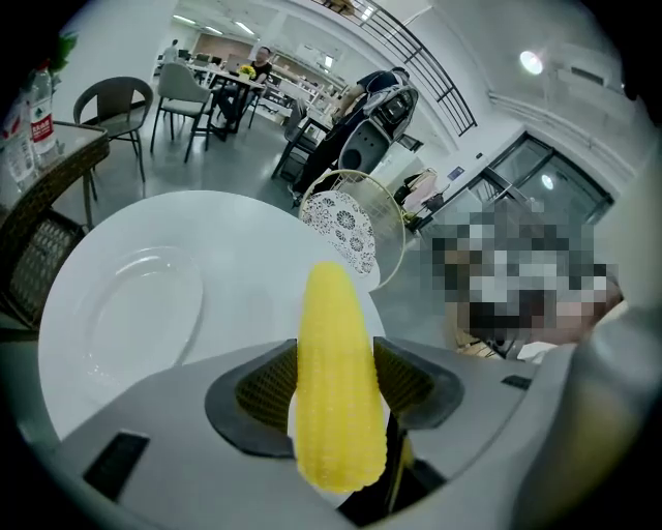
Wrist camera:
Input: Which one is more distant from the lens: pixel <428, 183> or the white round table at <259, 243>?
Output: The more distant is pixel <428, 183>.
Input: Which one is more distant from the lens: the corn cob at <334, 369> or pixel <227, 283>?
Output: The more distant is pixel <227, 283>.
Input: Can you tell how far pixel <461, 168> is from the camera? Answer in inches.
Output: I'd say 120.7 in.
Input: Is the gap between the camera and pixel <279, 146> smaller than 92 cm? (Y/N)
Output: N
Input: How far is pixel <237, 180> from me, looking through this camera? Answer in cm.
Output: It's 121.2 cm away.
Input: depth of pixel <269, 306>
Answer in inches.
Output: The depth is 7.6 in.
